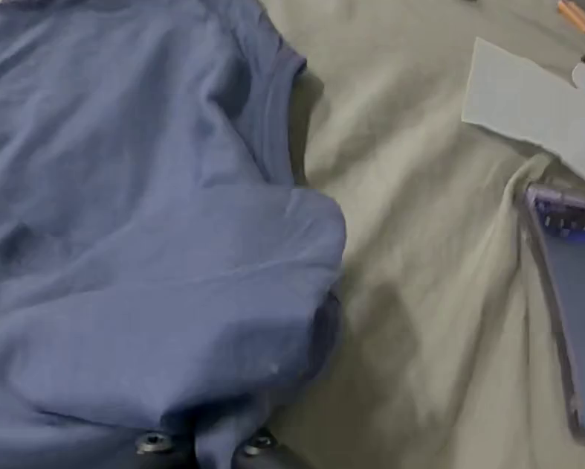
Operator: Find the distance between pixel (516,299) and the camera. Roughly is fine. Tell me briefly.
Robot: Somewhere near 0.22 m.
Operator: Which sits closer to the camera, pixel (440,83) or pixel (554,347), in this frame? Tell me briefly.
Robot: Should be pixel (554,347).
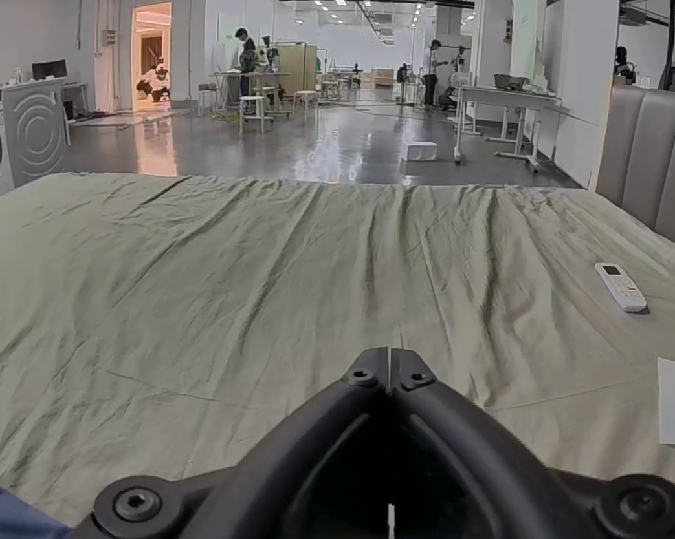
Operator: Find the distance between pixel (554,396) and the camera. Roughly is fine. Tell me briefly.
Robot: Somewhere near 0.35 m.
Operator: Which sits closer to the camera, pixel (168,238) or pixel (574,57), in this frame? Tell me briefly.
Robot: Should be pixel (168,238).
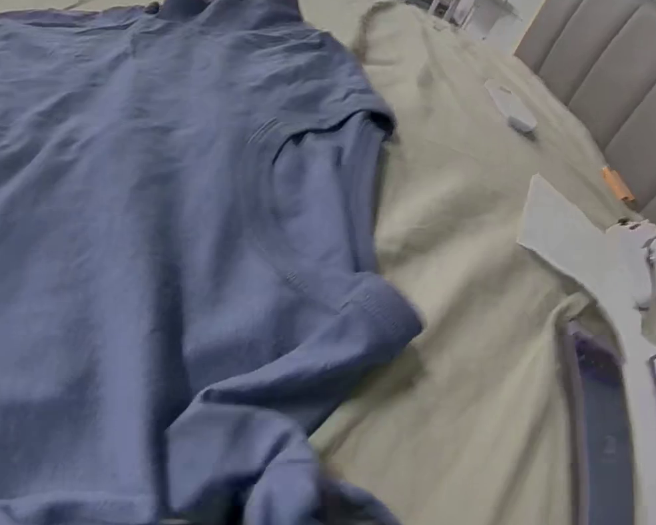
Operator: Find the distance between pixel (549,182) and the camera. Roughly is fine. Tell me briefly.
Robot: Somewhere near 0.38 m.
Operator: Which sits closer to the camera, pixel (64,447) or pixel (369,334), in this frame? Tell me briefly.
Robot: Should be pixel (64,447).
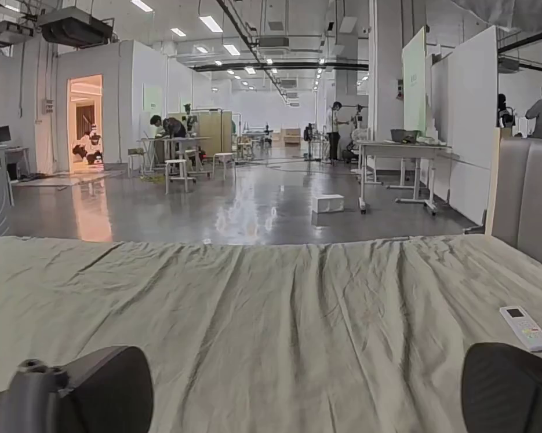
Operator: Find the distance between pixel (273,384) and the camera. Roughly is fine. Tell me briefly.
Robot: Somewhere near 0.44 m.
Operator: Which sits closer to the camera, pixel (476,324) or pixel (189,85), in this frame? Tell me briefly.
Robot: Should be pixel (476,324).
